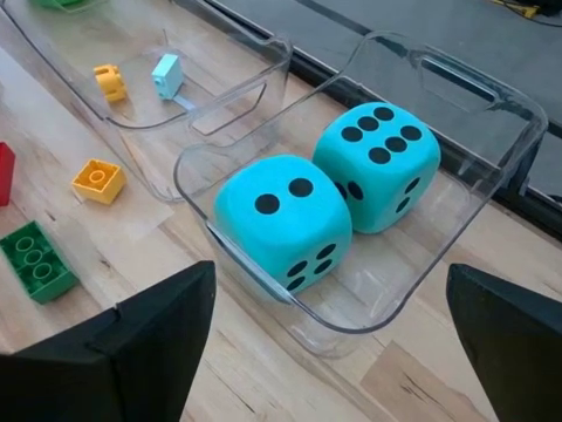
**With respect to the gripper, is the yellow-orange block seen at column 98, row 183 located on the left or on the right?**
Left

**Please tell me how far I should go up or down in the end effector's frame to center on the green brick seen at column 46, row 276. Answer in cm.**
9 centimeters down

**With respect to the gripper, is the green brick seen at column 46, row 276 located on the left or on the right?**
Left

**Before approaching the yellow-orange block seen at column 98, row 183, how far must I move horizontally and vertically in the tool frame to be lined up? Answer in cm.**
19 centimeters to the left / 4 centimeters down

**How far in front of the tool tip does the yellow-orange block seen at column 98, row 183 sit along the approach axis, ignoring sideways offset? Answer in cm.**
24 centimeters

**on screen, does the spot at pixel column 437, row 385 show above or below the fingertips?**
Below

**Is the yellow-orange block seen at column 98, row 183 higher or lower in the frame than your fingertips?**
Higher

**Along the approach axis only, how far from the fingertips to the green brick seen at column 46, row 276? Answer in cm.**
16 centimeters

